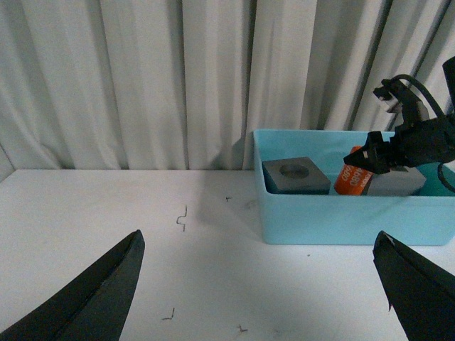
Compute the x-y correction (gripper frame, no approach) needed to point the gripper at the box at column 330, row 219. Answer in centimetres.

Right by 14 centimetres, down by 20 centimetres

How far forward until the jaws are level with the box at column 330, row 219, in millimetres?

249 millimetres

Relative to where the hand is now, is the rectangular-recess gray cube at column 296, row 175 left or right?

Right

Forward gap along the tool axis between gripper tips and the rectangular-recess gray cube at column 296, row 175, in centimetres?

34 centimetres

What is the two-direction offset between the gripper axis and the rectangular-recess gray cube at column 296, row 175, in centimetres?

Right by 11 centimetres, down by 17 centimetres

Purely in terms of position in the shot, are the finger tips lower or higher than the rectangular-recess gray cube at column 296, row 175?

Lower

